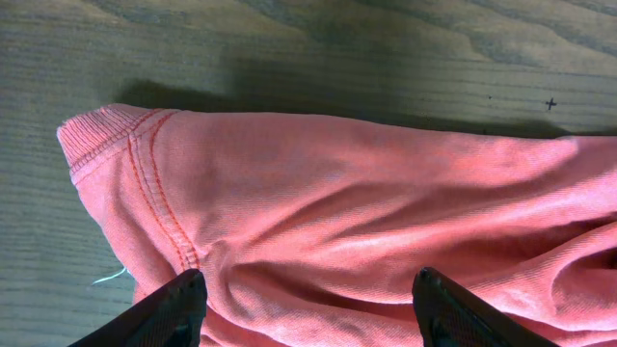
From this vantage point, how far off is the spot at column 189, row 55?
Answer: Depth: 146 millimeters.
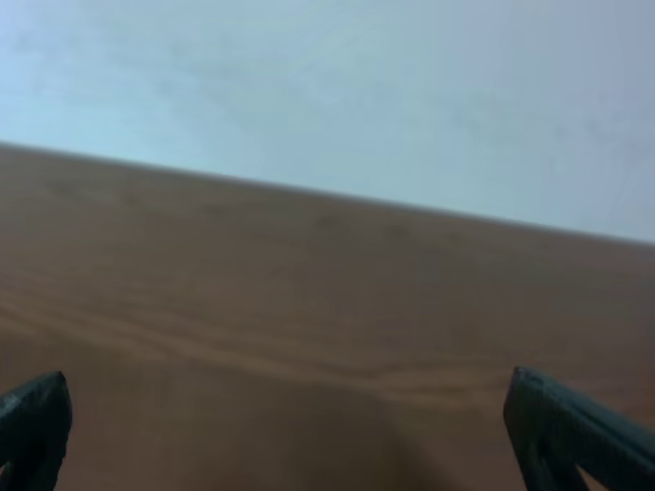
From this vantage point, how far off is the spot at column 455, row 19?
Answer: Depth: 509 millimeters.
